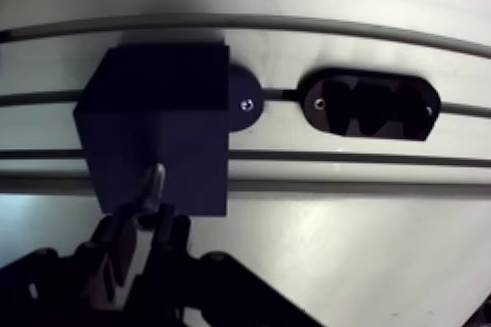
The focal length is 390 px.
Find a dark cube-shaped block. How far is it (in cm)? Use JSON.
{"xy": [151, 109], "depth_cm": 17.3}
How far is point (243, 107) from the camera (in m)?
0.240
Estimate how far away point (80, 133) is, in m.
0.181
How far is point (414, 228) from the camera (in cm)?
31.4
